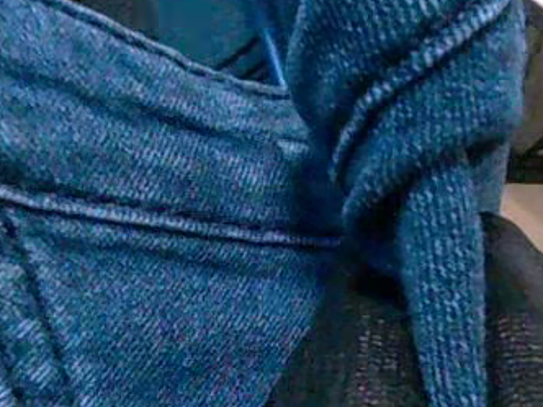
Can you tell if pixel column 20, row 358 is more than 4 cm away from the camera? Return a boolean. true
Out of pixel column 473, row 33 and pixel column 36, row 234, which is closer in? pixel column 473, row 33
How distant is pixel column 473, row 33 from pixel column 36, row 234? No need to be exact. 6 cm
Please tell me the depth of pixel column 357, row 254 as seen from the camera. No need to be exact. 7 cm
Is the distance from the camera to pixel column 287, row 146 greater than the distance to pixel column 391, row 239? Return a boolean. true
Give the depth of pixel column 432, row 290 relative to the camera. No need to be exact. 6 cm
